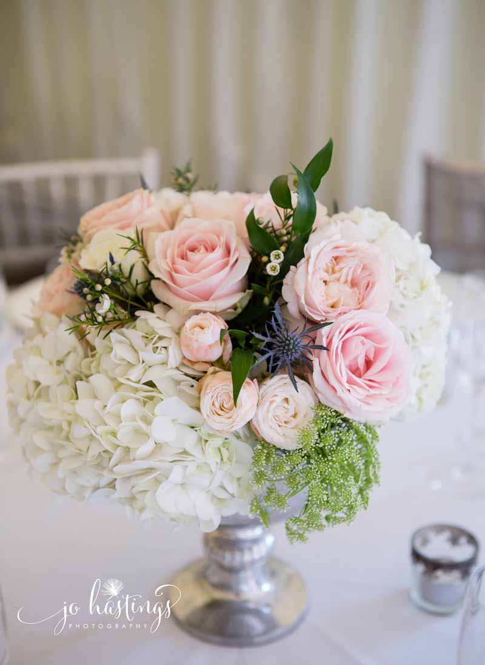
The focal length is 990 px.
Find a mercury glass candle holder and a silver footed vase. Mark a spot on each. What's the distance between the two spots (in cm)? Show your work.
Mercury glass candle holder: pixel (442, 567), depth ≈ 81.5 cm
Silver footed vase: pixel (239, 588), depth ≈ 83.2 cm
Offset across the image ≈ 16.9 cm
Depth offset = 83.2 - 81.5 = 1.7 cm
Distance = sqrt(offset across the image^2 + depth offset^2) = sqrt(16.9^2 + 1.7^2) = 17.0 cm
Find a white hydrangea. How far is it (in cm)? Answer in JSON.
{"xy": [124, 421], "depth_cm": 69.3}
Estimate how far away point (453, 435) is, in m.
1.09
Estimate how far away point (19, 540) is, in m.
0.91
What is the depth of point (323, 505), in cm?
71.1
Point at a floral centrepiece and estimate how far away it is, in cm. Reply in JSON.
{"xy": [229, 353], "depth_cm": 70.3}
